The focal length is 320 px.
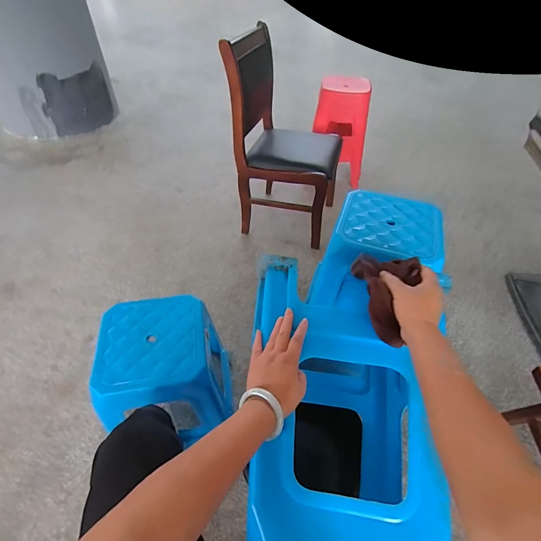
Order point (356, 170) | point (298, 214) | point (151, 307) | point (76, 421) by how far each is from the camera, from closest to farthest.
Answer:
point (151, 307) → point (76, 421) → point (298, 214) → point (356, 170)

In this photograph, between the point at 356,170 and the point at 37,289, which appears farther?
the point at 356,170

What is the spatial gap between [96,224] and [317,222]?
1.178 metres

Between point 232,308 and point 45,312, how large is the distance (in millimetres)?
786

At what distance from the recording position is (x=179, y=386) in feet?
2.452

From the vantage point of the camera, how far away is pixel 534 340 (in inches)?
52.04

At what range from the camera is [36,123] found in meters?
2.045

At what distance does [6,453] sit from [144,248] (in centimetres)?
97.1

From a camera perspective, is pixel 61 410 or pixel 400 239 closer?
pixel 400 239

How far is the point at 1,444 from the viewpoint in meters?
1.038

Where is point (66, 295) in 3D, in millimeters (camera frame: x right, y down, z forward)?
(-901, 109, 1403)

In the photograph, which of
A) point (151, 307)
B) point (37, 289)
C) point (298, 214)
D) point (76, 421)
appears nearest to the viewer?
point (151, 307)

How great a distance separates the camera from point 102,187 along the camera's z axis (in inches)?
74.42

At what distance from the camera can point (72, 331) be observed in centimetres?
131.6

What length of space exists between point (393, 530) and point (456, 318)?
1.223 meters

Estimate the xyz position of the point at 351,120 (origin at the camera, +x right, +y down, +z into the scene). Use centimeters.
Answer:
(45.1, -83.8, 177.1)

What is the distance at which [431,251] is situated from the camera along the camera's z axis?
0.776 meters

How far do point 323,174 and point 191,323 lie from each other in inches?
35.59

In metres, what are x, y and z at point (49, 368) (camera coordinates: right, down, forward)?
(-0.843, 0.374, 1.212)

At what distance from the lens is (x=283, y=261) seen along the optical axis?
2.023 ft

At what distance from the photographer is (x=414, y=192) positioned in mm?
2051

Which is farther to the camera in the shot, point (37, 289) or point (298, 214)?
point (298, 214)

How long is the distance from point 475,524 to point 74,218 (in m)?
1.955
